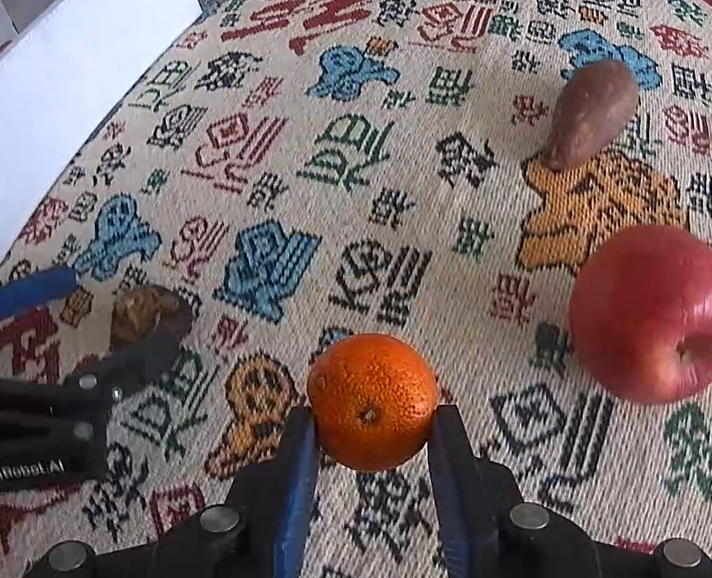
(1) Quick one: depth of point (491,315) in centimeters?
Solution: 21.1 cm
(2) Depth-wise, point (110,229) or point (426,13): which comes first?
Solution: point (110,229)
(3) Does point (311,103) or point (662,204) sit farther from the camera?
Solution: point (311,103)
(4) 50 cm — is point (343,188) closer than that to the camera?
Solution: yes
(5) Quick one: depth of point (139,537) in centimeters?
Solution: 18.5 cm
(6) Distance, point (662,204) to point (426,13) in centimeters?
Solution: 22.0 cm
